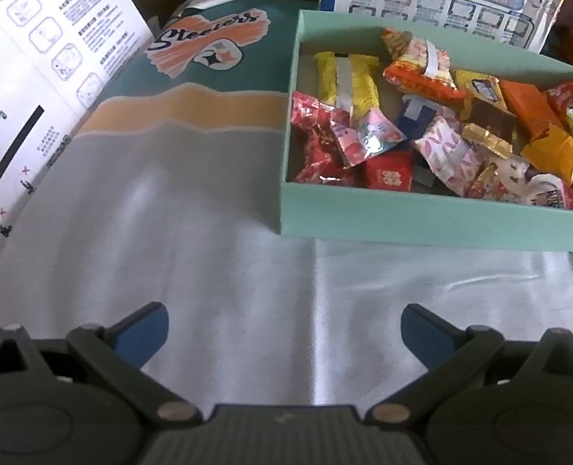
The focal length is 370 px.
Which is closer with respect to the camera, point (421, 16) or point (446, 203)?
point (446, 203)

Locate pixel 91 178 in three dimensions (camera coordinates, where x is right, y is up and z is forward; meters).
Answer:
(-0.170, 0.046, 0.285)

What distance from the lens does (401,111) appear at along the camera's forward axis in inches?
12.04

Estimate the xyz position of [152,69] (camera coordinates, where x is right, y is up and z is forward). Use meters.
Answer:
(-0.152, 0.185, 0.367)

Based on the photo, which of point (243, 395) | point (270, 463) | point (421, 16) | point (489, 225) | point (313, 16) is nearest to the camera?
point (270, 463)

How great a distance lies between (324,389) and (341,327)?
41 millimetres

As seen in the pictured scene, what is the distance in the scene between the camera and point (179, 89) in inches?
13.02

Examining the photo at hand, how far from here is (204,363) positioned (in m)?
0.21

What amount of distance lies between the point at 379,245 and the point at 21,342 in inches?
8.96

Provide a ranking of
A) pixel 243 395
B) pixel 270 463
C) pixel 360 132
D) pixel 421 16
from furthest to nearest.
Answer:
1. pixel 421 16
2. pixel 360 132
3. pixel 243 395
4. pixel 270 463

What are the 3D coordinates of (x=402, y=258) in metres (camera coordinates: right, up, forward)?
(0.082, -0.019, 0.251)

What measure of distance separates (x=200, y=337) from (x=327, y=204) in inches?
4.52

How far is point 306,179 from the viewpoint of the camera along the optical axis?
0.25 meters

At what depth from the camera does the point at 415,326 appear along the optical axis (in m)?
0.12

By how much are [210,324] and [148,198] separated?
0.376 feet

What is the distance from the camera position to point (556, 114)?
1.067 ft

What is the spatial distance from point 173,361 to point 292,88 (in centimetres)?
21.1

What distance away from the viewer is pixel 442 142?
0.896 ft

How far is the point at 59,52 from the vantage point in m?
0.30

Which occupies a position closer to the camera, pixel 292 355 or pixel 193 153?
pixel 292 355

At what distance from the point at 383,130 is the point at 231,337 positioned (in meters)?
0.20

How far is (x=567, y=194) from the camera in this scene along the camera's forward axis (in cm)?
22.7

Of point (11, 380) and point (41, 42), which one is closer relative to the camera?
point (11, 380)
